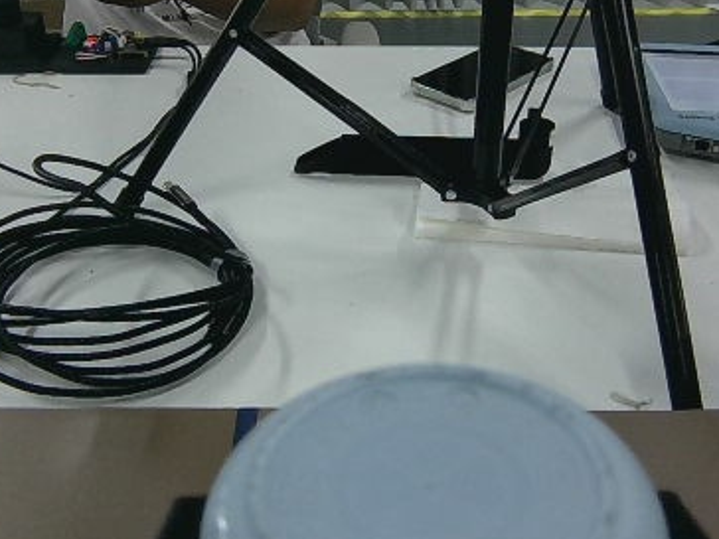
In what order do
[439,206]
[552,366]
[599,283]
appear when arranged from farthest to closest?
[439,206] > [599,283] > [552,366]

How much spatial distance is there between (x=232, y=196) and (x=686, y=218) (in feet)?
1.22

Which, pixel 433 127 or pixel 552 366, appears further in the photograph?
pixel 433 127

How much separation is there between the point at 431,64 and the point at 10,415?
0.69 meters

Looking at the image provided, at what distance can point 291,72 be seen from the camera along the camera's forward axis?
0.66 meters

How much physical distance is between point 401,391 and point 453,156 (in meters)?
0.65

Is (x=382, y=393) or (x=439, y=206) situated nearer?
(x=382, y=393)

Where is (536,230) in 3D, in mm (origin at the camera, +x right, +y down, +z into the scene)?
(139, -31, 721)

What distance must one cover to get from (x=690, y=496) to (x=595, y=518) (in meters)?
0.32

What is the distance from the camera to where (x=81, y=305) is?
64.8 cm

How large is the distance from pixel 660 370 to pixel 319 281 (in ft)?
0.79

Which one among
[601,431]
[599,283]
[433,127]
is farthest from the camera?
[433,127]

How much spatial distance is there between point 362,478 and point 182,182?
0.69 m

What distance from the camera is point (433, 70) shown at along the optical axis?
3.263 ft

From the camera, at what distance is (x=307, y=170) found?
80.6cm

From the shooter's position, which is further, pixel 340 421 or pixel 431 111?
pixel 431 111

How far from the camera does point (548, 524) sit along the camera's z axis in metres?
0.12

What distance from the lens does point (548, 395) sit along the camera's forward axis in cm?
13.6

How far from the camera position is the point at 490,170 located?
0.68 m

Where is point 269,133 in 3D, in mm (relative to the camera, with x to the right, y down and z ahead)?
(-86, -130, 871)

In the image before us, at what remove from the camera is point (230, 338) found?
1.996ft

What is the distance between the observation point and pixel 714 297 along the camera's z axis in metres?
0.66

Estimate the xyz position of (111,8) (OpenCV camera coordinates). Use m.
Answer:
(-0.361, -0.380, 1.315)
